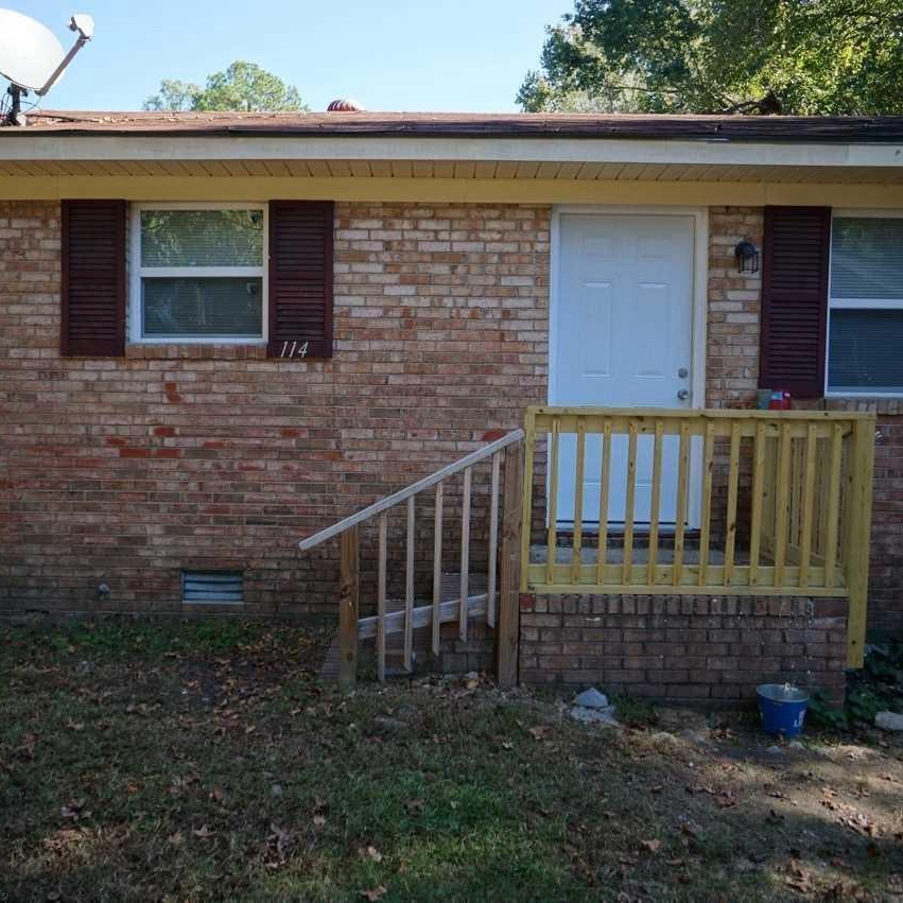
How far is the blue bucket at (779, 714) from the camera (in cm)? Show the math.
Opposite edges: (783, 683), (783, 738)
Actual size ~ 26.3 cm
Apparent size = 738 - 683 = 55 px
Focal length ~ 930 px
Distance from the camera = focal length * actual size / apparent size = 930 * 26.3 / 55 = 444.7 cm
